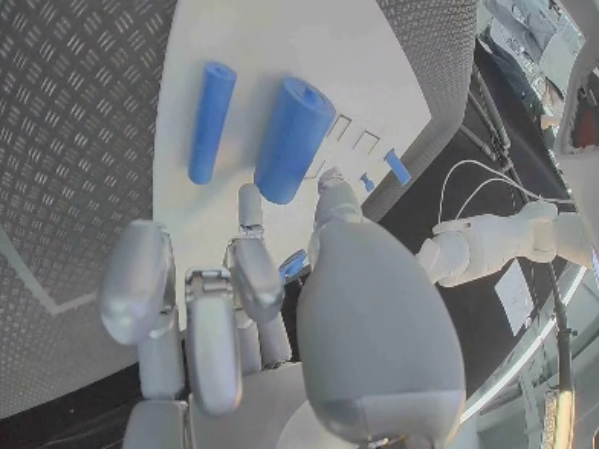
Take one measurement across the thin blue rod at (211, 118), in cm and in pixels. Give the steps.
Real size ~ 4.7 cm
Opposite edges: (201, 183), (221, 64)
Size in pixels = sqrt((221 - 201)**2 + (183 - 64)**2) = 121 px
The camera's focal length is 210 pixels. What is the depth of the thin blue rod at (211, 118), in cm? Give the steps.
Depth = focal length * real size / size in pixels = 210 * 4.7 / 121 = 8.2 cm
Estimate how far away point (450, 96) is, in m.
0.276
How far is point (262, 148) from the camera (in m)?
0.123
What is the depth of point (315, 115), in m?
0.097
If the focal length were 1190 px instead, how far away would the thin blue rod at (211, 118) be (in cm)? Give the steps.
Depth = focal length * real size / size in pixels = 1190 * 4.7 / 121 = 46.2 cm
